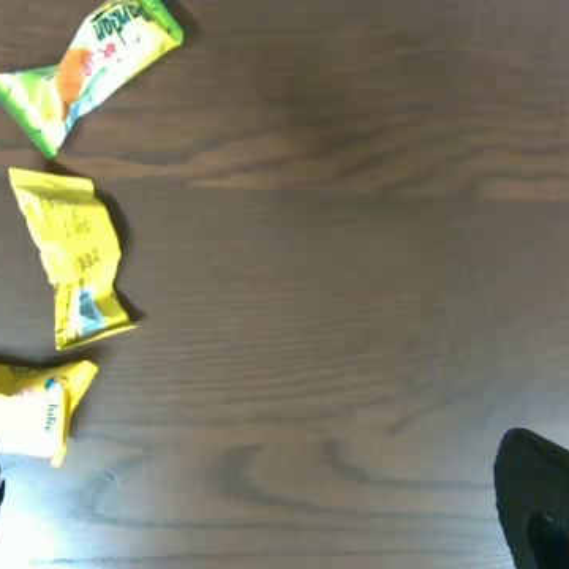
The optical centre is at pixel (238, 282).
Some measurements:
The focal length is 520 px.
What would the camera-frame (x right, y up, z backward) coordinates of the yellow packet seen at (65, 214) be, in centimeters, if you shifted the origin to the gripper's fingertips? [-10.3, 7.5, -21.2]
